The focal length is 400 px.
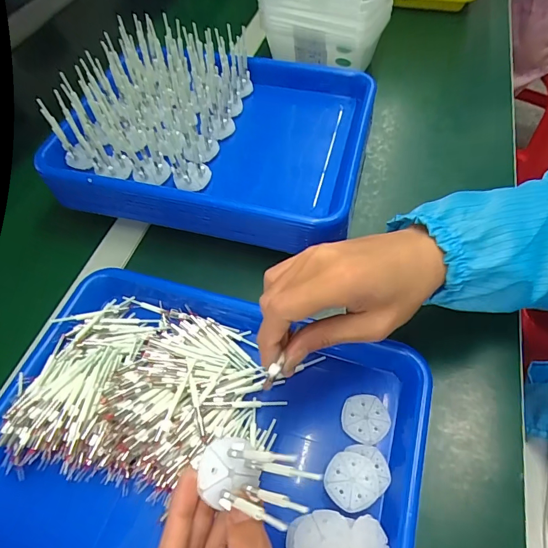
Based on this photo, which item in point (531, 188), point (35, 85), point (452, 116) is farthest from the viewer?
point (35, 85)

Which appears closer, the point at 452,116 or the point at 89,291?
the point at 89,291

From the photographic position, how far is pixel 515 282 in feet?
0.916

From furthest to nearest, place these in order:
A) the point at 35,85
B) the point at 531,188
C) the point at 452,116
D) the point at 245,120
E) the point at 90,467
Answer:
the point at 35,85 → the point at 452,116 → the point at 245,120 → the point at 531,188 → the point at 90,467

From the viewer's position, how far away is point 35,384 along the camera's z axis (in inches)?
12.57

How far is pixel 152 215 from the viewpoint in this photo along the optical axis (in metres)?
0.423

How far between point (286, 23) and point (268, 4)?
3.6 cm

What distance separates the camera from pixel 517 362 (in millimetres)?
372

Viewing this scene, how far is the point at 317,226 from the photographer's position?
1.225 feet

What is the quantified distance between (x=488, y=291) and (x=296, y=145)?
0.273 m

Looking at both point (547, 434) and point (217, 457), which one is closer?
point (217, 457)

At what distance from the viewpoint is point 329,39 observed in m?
0.560

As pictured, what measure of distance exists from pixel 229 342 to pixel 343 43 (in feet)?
1.460

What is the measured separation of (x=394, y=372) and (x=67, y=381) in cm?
26.6

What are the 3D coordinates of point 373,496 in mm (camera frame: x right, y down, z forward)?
(71, 159, 289)

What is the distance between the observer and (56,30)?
138.5 centimetres

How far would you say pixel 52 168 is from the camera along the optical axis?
1.353ft

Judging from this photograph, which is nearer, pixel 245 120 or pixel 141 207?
pixel 141 207

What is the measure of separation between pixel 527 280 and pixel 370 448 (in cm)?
16.9

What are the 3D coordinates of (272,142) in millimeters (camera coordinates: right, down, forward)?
(-2, -155, 478)

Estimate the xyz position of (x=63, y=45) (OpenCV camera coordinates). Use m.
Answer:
(-0.750, -0.815, 1.444)

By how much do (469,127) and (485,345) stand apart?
34.0 centimetres

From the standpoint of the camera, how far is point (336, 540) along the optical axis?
26.3 cm
